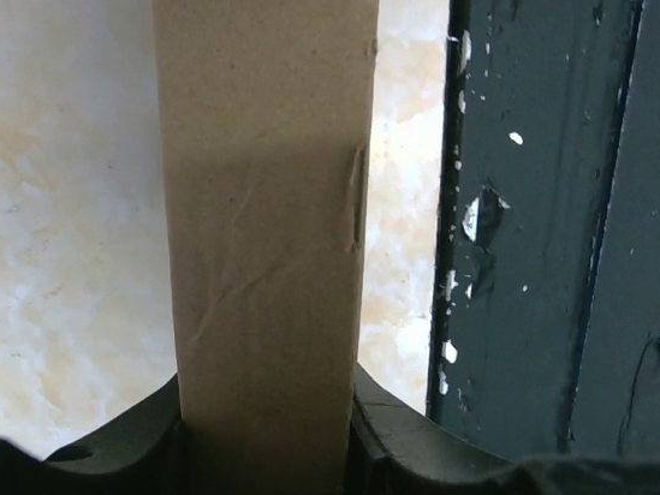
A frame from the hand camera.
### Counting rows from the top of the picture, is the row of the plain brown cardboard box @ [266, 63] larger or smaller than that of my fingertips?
smaller

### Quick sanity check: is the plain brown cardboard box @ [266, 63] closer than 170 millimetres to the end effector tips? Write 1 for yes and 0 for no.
1

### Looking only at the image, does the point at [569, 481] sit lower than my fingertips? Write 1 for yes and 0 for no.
1

